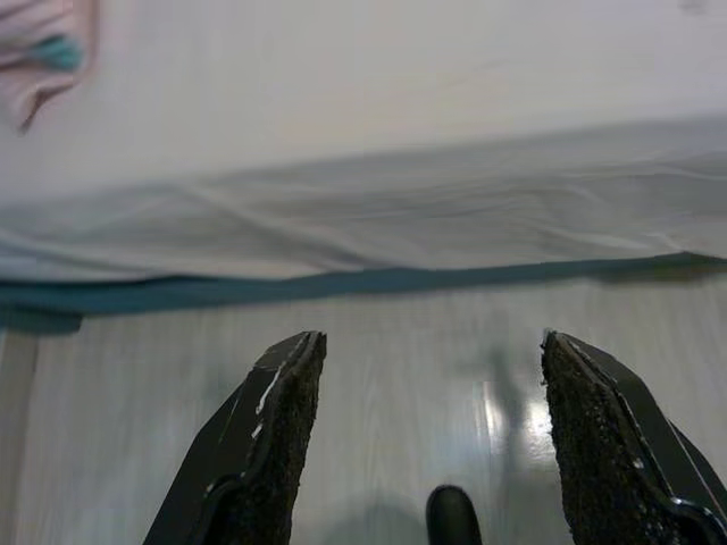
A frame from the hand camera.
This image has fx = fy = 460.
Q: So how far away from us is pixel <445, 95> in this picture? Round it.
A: 0.33 metres.
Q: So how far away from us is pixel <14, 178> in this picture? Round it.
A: 0.35 metres.
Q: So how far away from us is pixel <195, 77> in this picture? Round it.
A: 0.36 metres.
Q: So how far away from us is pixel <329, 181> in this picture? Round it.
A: 0.34 metres.
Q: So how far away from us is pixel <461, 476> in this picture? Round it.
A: 0.65 metres.
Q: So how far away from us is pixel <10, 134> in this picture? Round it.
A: 0.36 metres.
